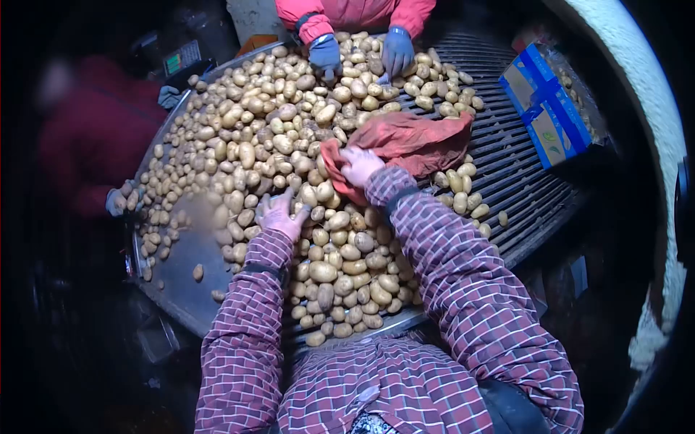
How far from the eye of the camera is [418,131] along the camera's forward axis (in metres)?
0.489

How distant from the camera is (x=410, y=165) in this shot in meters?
0.518

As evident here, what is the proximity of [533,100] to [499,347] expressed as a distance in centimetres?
85.1

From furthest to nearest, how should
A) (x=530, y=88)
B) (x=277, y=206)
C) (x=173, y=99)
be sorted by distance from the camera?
(x=173, y=99), (x=530, y=88), (x=277, y=206)

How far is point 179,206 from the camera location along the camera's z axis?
1.796 ft

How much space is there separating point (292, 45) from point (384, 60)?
0.373 m

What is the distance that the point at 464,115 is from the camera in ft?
1.622

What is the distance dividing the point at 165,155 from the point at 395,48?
0.828 meters

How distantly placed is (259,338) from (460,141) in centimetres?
64.3

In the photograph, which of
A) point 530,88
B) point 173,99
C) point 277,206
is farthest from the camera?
point 173,99

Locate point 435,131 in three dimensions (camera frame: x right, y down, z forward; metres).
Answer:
(0.193, -0.195, 0.486)

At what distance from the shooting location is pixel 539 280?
811mm

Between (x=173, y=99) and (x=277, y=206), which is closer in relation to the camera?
(x=277, y=206)

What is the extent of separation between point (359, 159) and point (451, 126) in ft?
0.822

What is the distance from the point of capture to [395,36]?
1.555ft

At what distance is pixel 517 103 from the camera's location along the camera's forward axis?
639mm

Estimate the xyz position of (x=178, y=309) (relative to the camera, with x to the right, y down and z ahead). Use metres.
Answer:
(-0.546, 0.301, 0.478)

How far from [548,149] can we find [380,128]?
65.9cm

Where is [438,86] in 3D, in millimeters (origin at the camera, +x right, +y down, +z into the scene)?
(272, -412, 603)

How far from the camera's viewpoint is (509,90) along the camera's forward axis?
2.149 ft

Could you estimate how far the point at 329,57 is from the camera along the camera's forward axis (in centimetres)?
48.9
